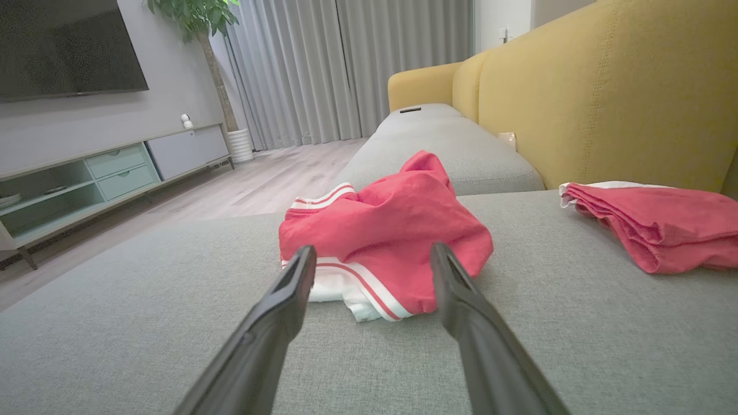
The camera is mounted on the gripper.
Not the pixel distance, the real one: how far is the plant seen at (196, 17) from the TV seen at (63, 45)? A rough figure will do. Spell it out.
five feet
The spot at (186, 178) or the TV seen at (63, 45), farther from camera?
the spot at (186, 178)
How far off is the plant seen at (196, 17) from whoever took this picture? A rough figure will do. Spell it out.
nine feet
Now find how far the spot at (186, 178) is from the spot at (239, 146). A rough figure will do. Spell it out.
two feet
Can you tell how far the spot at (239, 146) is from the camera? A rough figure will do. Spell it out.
eleven feet
